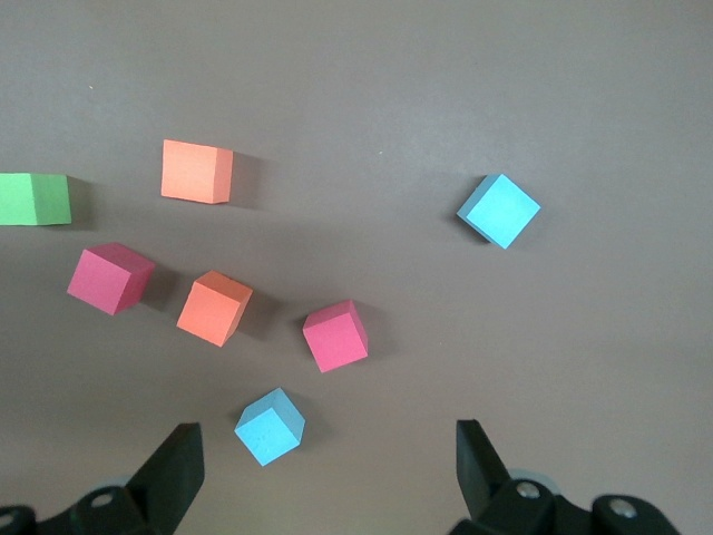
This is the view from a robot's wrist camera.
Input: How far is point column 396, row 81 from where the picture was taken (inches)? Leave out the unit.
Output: 19.8
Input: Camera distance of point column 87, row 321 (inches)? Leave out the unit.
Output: 22.5
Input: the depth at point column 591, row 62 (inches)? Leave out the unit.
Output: 19.4
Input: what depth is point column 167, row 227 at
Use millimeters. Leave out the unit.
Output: 545
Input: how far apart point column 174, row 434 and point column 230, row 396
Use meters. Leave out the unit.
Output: 0.484
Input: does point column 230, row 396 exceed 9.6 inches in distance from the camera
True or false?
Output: true
